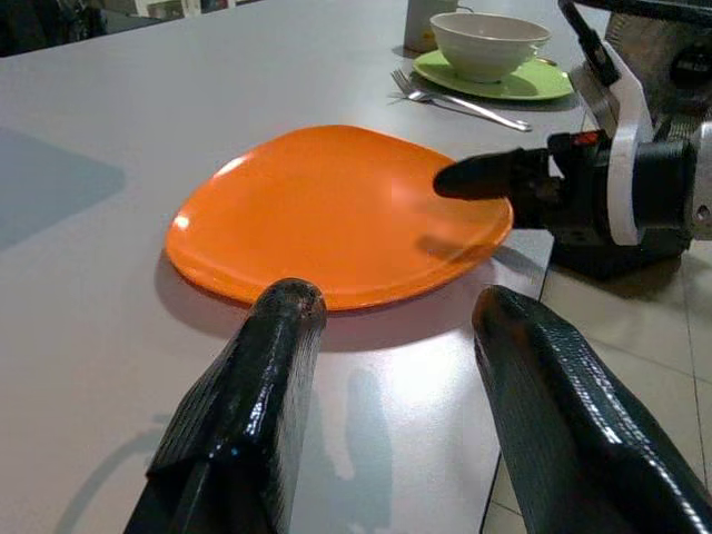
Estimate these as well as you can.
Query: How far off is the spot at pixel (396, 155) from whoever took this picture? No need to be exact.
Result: Approx. 374mm
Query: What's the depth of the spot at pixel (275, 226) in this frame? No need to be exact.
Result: Approx. 309mm
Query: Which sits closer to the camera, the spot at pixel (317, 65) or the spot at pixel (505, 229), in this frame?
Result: The spot at pixel (505, 229)
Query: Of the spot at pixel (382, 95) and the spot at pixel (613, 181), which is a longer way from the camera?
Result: The spot at pixel (382, 95)
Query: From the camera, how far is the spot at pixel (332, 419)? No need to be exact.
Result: Approx. 201mm
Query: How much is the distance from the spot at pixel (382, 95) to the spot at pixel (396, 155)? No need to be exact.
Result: Approx. 191mm
